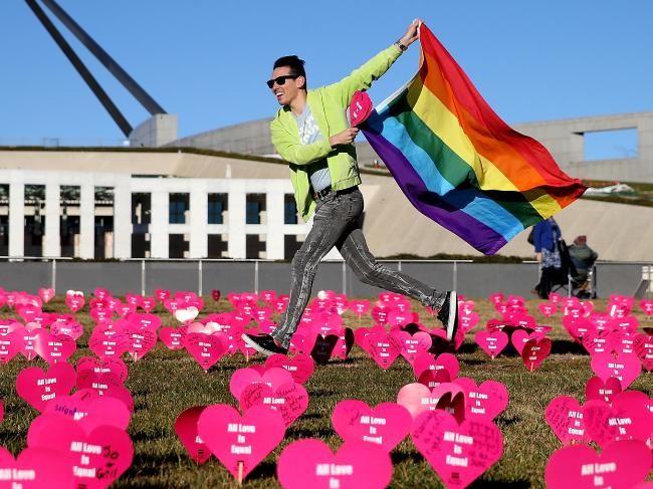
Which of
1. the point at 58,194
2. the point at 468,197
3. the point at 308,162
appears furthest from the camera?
the point at 58,194

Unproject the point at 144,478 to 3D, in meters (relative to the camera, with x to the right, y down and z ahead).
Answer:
(-0.58, 0.75, 3.66)

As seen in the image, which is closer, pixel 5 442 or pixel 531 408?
pixel 5 442

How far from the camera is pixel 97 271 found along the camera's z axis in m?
24.6

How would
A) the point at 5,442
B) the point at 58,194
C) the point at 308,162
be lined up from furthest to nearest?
the point at 58,194
the point at 308,162
the point at 5,442

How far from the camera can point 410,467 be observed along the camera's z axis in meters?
3.89

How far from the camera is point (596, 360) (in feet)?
19.5

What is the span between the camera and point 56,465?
263 centimetres

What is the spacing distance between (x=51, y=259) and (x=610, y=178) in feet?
166

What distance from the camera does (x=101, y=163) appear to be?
66.6 metres

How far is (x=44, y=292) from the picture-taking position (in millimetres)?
17125

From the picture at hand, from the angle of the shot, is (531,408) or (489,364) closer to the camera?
(531,408)

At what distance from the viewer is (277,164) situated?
200 ft

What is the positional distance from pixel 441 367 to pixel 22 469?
3083 mm

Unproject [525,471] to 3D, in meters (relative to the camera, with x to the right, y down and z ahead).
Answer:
(0.68, 0.78, 3.92)

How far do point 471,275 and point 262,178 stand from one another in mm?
36158

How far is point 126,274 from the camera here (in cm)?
2489

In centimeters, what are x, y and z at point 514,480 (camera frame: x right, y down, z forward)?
(62, 78, 377)

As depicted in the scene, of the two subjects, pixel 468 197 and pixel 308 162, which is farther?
pixel 468 197

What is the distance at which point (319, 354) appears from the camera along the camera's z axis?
7949 mm

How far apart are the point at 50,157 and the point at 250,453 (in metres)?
65.4

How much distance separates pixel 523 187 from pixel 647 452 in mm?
5441

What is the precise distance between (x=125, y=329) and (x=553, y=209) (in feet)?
10.7
